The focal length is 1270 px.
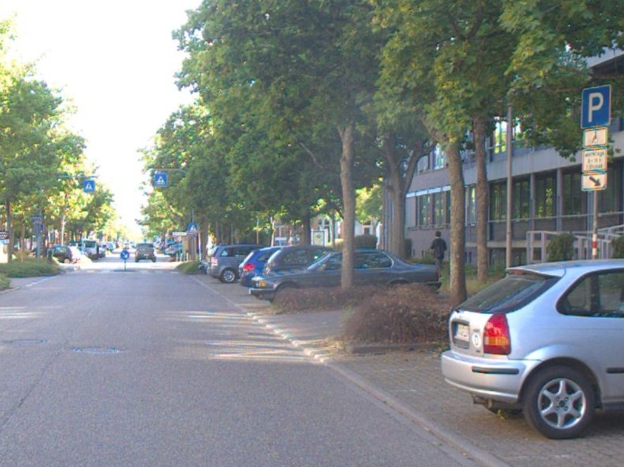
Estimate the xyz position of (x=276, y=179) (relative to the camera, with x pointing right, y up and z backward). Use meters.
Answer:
(-1.51, 2.15, -53.65)

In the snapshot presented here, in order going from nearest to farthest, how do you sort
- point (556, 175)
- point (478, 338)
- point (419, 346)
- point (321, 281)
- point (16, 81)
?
point (478, 338) → point (419, 346) → point (321, 281) → point (16, 81) → point (556, 175)

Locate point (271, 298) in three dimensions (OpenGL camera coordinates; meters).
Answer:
(-1.02, -1.59, -32.20)

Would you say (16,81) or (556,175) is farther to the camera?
(556,175)

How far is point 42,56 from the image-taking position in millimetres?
40786

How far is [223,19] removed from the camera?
19.5 metres

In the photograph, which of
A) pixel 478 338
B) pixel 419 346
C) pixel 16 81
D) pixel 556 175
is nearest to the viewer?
pixel 478 338

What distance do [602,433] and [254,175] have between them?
40.1 m

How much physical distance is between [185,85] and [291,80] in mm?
8682

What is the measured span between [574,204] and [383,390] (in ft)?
145

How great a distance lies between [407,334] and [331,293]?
34.6ft

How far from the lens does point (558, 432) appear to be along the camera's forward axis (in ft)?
34.2

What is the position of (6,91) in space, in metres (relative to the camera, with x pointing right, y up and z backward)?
(-9.73, 4.34, -39.76)

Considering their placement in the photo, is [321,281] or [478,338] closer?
[478,338]

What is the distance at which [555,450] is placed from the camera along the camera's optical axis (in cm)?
992

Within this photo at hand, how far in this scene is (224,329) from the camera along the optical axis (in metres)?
24.7

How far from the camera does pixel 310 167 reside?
50.2 meters

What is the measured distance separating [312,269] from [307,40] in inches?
408

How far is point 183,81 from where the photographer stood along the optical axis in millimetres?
31718

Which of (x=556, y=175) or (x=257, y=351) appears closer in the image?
(x=257, y=351)

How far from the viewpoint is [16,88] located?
39.6 metres

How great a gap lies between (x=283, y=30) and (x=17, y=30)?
20.9 m

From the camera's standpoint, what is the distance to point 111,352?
1890 cm
